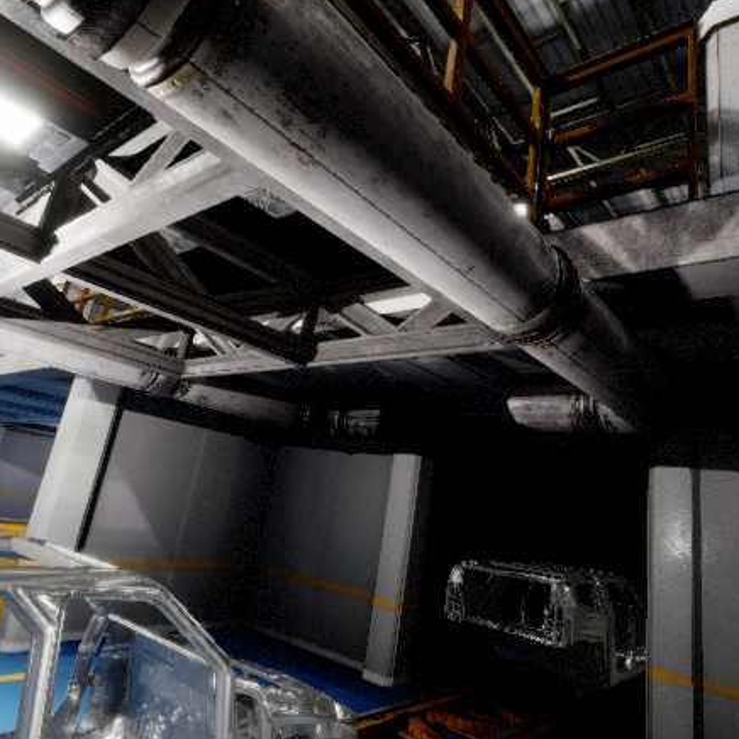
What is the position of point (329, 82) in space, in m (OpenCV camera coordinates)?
(-0.10, -0.76, 1.44)

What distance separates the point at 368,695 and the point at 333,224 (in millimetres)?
6959

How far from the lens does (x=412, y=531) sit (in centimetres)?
817

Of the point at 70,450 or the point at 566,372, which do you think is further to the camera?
the point at 70,450

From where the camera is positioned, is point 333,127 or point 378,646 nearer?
point 333,127

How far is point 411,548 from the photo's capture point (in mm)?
8113

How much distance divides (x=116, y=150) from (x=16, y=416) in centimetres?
2064

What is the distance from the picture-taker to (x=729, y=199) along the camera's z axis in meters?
2.72

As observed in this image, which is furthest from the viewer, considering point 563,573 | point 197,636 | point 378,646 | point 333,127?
point 378,646

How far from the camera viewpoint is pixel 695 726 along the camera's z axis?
5.24 meters

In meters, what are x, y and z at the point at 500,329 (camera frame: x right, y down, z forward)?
(0.66, -0.20, 2.63)

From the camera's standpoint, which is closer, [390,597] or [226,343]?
[226,343]

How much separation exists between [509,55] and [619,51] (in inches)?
202

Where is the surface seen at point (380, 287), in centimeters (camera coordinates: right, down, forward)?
(11, -66, 430)

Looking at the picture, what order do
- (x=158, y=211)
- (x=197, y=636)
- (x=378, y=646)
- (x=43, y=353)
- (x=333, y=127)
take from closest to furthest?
(x=333, y=127) < (x=158, y=211) < (x=197, y=636) < (x=43, y=353) < (x=378, y=646)

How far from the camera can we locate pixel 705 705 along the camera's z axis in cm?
527

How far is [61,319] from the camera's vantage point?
524 centimetres

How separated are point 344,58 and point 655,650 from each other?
6517mm

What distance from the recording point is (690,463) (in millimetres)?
5888

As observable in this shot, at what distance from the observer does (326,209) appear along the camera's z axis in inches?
71.5

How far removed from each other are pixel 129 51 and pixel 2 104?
6.01ft

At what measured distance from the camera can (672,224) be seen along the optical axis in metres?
2.89

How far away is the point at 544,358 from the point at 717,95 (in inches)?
73.7
